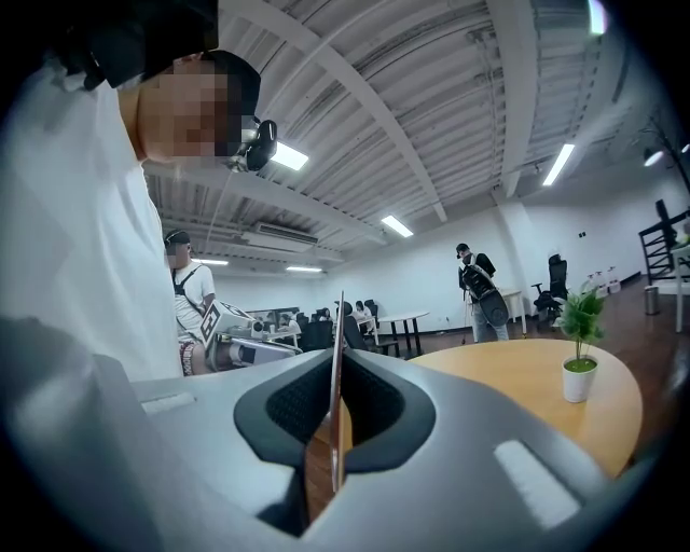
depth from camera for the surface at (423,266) 417.1 centimetres
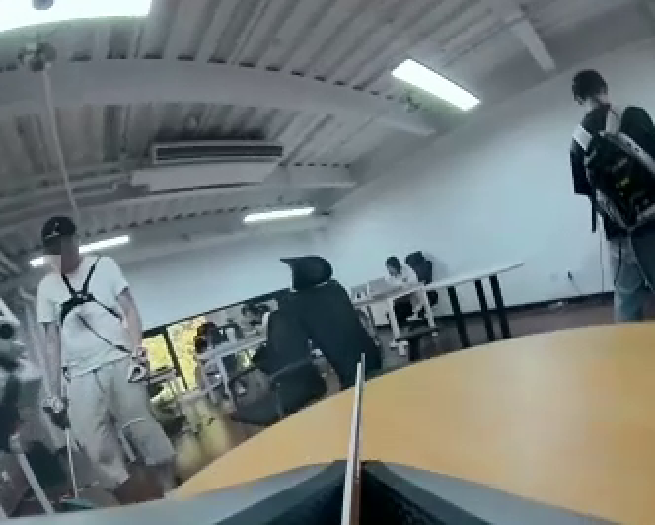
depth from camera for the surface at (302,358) 187.6 centimetres
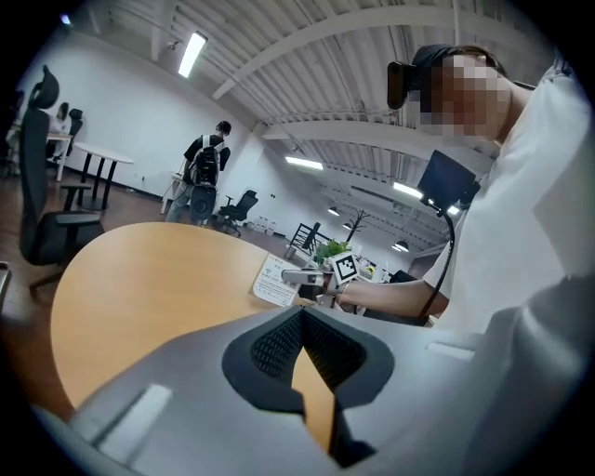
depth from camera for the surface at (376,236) 461.1 centimetres
